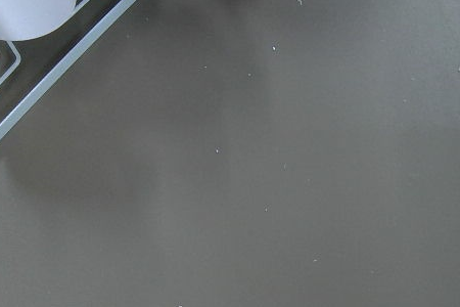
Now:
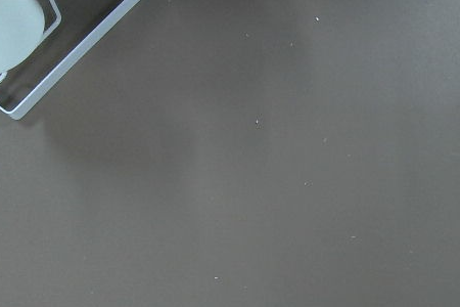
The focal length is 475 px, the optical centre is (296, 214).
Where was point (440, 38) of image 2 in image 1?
[394, 62]
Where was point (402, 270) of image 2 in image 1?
[365, 291]
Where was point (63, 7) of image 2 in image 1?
[22, 49]
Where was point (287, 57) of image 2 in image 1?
[246, 87]
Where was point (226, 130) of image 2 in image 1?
[187, 161]
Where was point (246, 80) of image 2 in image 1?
[206, 111]
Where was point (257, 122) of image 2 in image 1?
[217, 151]
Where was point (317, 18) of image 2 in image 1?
[274, 48]
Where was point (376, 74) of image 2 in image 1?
[334, 99]
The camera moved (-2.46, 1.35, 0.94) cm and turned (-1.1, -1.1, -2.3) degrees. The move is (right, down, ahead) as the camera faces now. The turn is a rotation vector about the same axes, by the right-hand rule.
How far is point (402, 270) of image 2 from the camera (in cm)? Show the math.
In image 1: (365, 291)
Lens distortion: small
Without the rotation = (365, 291) rotated by (1.1, 1.1, 2.3) degrees = (371, 285)
Parallax in x = 371 − 402 = -31 px
Pixels from centre = 371 − 296 = 75 px
Depth = (focal length × move right − pixels from centre × move ahead) ÷ parallax = (475 × (-2.46) − 75 × 0.94) ÷ (-31) = (-1168.5 − 70.5) ÷ (-31) = -1239 ÷ (-31) = 40.0 cm
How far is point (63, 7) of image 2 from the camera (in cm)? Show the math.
In image 1: (22, 49)
Lens distortion: small
Without the rotation = (22, 49) rotated by (1.1, 1.1, 2.3) degrees = (39, 30)
Parallax in x = 39 − 63 = -24 px
Pixels from centre = 39 − 296 = -257 px
Depth = (focal length × move right − pixels from centre × move ahead) ÷ parallax = (475 × (-2.46) − (-257) × 0.94) ÷ (-24) = (-1168.5 − (-241.58)) ÷ (-24) = -926.92 ÷ (-24) = 38.6 cm
